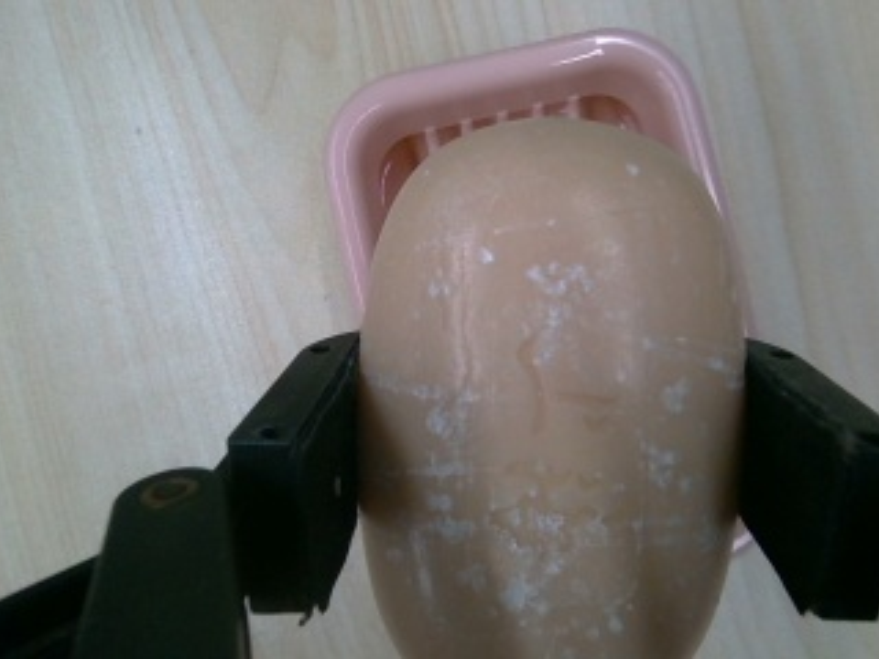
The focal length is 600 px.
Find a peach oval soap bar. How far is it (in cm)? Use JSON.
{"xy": [550, 405], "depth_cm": 7.2}
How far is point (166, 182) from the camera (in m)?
0.156
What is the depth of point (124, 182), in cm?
15.6
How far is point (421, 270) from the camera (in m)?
0.076
